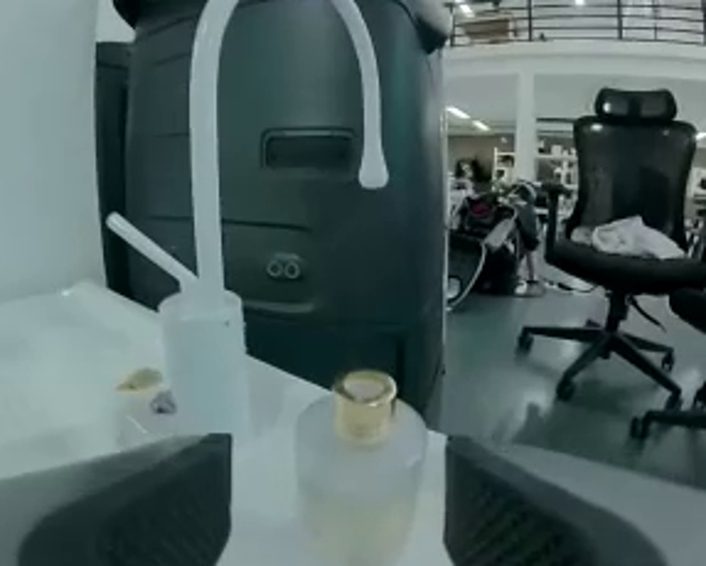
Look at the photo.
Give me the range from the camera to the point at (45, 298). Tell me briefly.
471 millimeters.
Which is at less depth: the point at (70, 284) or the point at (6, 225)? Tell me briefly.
The point at (6, 225), it seems.
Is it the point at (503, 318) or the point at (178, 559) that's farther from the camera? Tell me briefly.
The point at (503, 318) is more distant.
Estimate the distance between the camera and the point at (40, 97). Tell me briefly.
423 millimeters from the camera.
